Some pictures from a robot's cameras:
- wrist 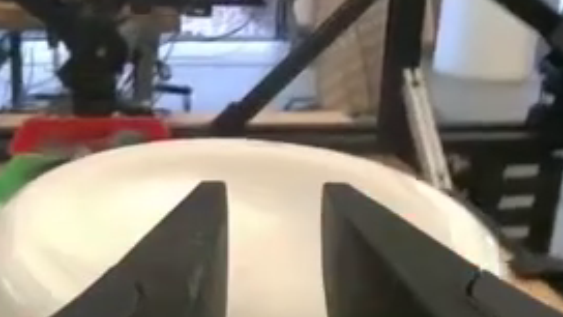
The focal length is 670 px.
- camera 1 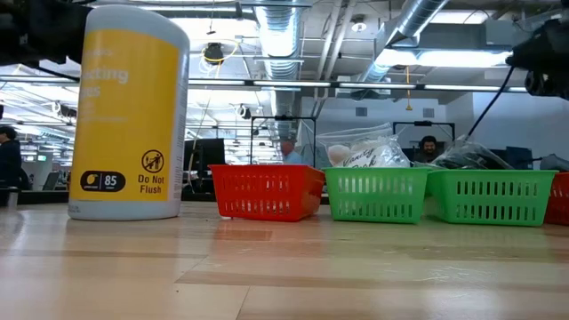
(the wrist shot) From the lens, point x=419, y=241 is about nine centimetres away.
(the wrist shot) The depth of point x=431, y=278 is seven centimetres.
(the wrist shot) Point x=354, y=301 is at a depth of nine centimetres.
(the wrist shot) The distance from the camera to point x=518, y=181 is ninety-two centimetres.
